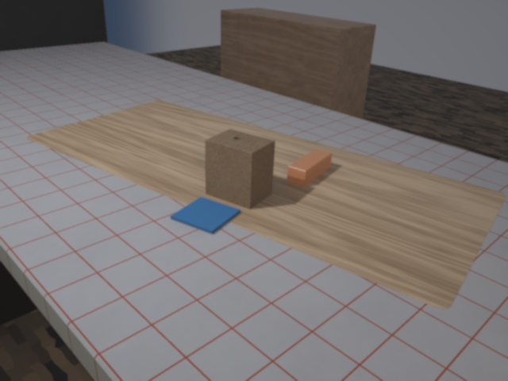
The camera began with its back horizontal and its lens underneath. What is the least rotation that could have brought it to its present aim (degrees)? 63 degrees.
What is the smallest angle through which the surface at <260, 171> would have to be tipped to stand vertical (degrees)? 0 degrees.
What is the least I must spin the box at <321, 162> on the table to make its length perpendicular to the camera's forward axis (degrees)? 56 degrees.
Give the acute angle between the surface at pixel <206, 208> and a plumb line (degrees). 90 degrees.
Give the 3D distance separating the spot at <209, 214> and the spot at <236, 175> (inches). 2.0 in.
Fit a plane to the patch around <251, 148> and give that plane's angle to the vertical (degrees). 89 degrees.
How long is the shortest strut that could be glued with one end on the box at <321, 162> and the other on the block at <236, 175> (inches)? 1.5 in.
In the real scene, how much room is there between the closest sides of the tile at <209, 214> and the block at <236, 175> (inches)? 0.5 in.
